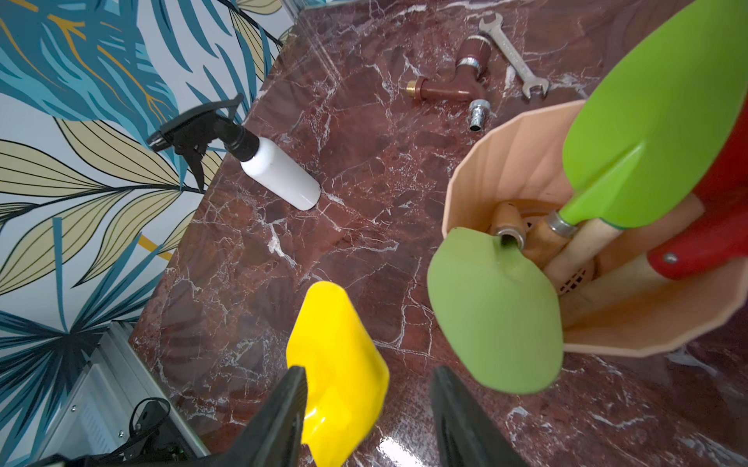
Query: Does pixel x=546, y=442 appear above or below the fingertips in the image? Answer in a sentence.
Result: Pixel x=546, y=442 appears below the fingertips in the image.
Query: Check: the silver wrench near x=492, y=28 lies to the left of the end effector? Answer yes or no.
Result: No
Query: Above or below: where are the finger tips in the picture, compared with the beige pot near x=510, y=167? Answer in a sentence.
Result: In the picture, the finger tips are below the beige pot near x=510, y=167.
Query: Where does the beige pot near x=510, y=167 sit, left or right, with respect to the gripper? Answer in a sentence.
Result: From the hand's current position, the beige pot near x=510, y=167 is to the right.
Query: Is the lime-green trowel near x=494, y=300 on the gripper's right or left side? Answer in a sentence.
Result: Horizontally, the lime-green trowel near x=494, y=300 is offset from the gripper to the right.
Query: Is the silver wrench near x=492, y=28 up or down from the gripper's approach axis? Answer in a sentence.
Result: For pointing at the silver wrench near x=492, y=28, the required vertical shift in the gripper frame is up.
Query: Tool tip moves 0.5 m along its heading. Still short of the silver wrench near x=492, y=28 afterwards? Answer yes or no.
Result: No
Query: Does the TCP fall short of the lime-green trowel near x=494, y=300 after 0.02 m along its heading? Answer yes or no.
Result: Yes
